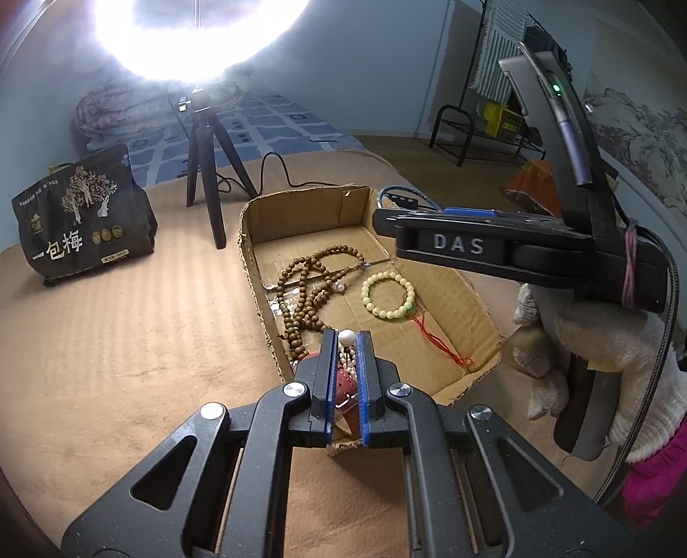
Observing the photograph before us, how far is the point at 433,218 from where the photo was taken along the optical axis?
9.9cm

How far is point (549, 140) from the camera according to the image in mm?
70

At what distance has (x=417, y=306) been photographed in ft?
0.90

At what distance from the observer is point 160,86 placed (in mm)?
609

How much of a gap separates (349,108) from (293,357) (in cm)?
179.0

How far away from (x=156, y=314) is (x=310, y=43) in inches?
64.56

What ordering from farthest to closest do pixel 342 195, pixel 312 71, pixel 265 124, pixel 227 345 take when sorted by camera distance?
pixel 312 71 → pixel 265 124 → pixel 342 195 → pixel 227 345

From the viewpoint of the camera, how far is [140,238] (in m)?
0.26

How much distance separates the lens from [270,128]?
712 millimetres

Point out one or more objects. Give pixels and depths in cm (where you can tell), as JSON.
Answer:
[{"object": "cardboard box", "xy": [258, 223], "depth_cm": 29.7}, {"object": "red cord", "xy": [442, 344]}, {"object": "cream bead bracelet", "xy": [389, 296]}, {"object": "dark snack bag", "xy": [82, 215]}, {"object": "black tripod", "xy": [206, 172], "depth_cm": 27.6}]

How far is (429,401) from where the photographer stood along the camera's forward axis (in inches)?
2.86

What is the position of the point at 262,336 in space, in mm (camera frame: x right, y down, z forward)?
(-75, 61, 233)

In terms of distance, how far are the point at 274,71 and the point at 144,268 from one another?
4.815 ft

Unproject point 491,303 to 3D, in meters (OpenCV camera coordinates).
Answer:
(0.190, 0.042, 0.302)

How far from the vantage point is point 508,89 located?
1.38m

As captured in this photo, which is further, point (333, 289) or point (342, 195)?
point (342, 195)

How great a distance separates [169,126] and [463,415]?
43.57 inches
